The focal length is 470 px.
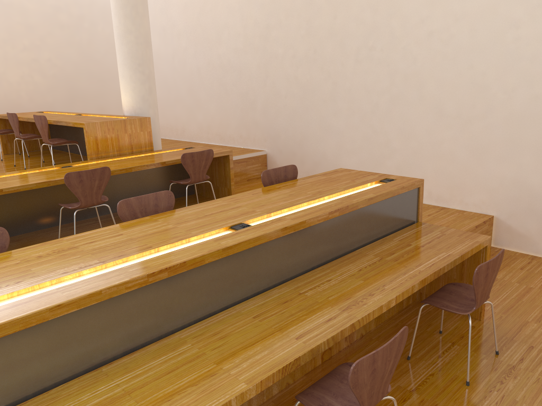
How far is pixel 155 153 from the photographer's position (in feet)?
17.2

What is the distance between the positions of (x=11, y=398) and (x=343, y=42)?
481 cm

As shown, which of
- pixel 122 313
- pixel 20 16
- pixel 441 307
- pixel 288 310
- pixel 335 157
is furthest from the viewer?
pixel 20 16

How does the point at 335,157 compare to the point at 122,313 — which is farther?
the point at 335,157

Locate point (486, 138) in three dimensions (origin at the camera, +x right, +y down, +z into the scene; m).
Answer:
(2.03, -0.61, 4.43)

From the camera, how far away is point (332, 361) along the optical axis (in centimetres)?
283

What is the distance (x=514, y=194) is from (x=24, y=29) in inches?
295

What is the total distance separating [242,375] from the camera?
1746 mm

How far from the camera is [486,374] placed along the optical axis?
2.66 meters

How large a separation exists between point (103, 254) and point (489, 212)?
3753 millimetres

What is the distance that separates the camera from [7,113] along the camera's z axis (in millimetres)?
5825

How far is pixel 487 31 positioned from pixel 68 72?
22.1 feet

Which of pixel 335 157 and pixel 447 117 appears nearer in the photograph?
pixel 447 117

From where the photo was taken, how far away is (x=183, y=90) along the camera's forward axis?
7782mm

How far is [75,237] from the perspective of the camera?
2.41m

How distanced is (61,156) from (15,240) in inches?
110

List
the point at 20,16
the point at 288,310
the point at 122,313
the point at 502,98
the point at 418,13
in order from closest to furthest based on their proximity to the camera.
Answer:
the point at 122,313
the point at 288,310
the point at 502,98
the point at 418,13
the point at 20,16

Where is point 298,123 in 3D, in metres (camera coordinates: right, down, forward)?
(0.36, -1.03, 6.09)

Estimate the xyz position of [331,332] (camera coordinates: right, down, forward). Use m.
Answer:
(0.26, 0.56, 2.01)

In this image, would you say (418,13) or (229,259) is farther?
(418,13)

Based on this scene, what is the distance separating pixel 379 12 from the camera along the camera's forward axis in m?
4.95

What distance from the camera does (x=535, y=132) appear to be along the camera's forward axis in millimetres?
4118

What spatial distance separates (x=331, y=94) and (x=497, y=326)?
336cm
